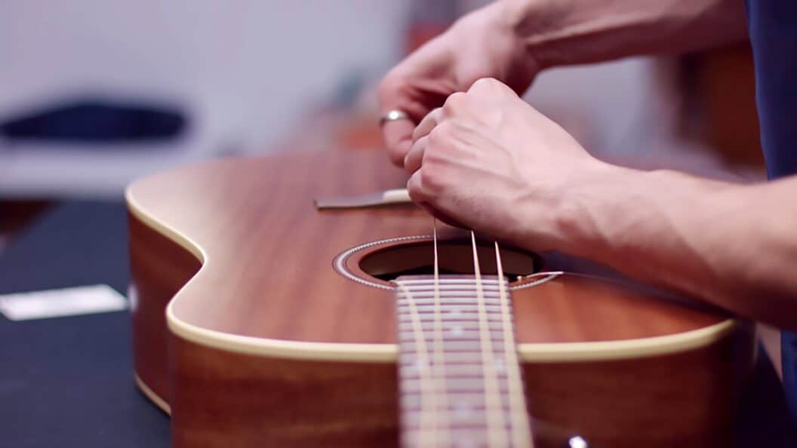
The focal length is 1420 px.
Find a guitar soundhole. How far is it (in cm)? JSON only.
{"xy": [446, 260], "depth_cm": 78.7}
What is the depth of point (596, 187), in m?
0.667
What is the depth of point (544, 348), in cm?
60.1
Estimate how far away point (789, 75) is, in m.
0.741
